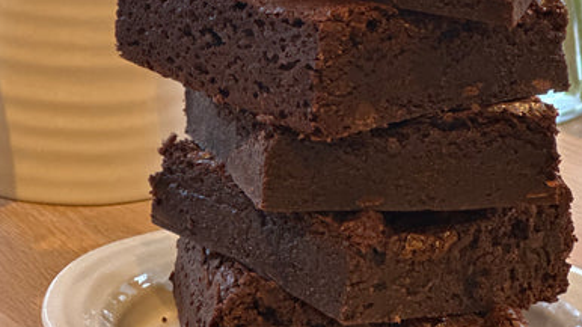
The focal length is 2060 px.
What is the depth value of the chocolate brownie slice located at x=324, y=47, in metres?

0.386 metres

Give me the range from the camera to the stack of brownies. Report lengths in metres.

0.392 metres

